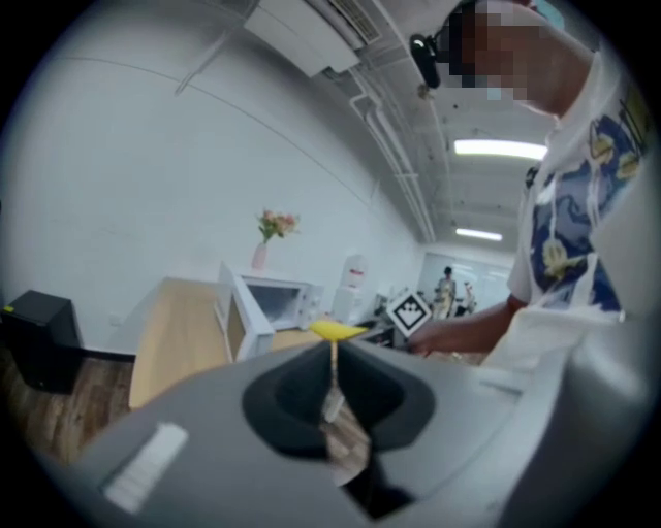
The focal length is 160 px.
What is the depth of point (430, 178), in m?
3.20
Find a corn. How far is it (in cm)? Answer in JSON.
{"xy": [335, 330], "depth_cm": 31.5}
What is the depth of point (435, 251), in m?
5.11
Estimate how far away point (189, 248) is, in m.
0.87
